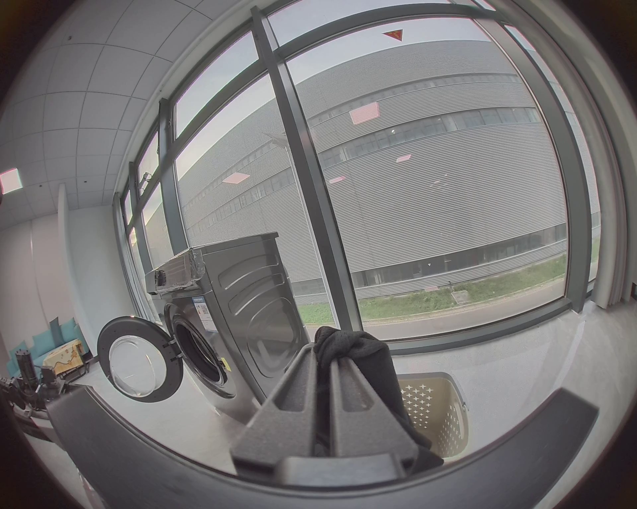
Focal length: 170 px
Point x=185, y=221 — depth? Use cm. 144.6 cm.
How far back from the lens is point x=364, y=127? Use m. 0.696 m.
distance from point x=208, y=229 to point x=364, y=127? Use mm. 1357 mm.
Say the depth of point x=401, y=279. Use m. 0.818 m.
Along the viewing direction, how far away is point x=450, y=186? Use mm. 638 mm.
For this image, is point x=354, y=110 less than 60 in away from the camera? Yep.
